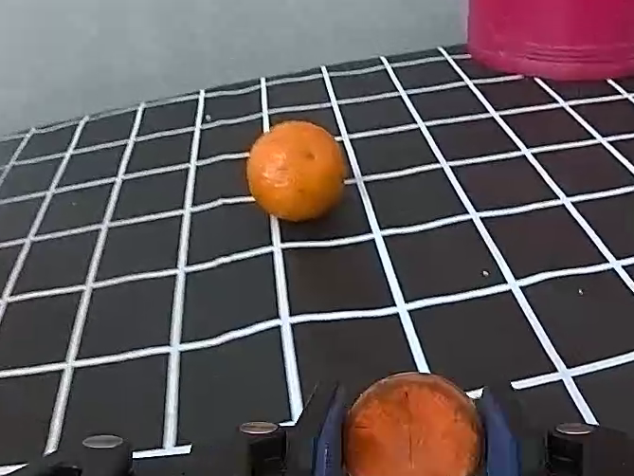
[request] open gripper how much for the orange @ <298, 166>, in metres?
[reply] Around 0.038m.
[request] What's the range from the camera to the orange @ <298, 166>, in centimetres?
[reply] Around 26.3cm.
